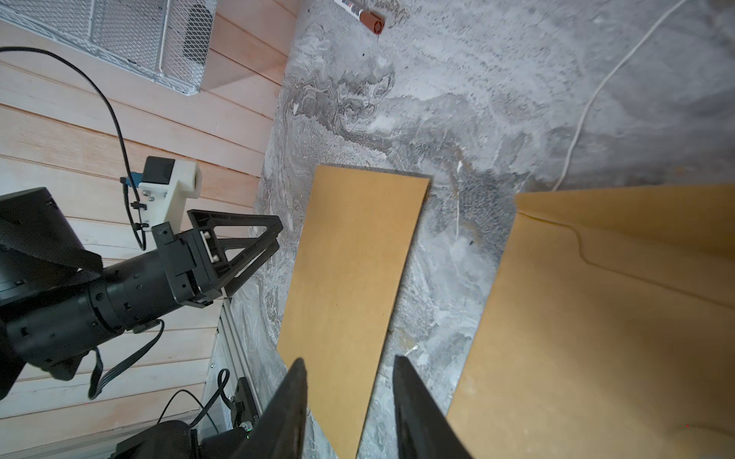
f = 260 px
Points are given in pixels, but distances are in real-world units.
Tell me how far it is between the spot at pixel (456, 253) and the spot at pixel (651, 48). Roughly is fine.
12 cm

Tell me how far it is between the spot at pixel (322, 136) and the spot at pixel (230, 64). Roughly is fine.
28 cm

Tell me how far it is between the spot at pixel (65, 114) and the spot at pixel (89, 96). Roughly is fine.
4 cm

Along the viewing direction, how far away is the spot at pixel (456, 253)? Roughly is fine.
17 cm

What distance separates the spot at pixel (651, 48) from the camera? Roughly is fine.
11 cm

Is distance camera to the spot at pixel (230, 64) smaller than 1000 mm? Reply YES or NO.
YES

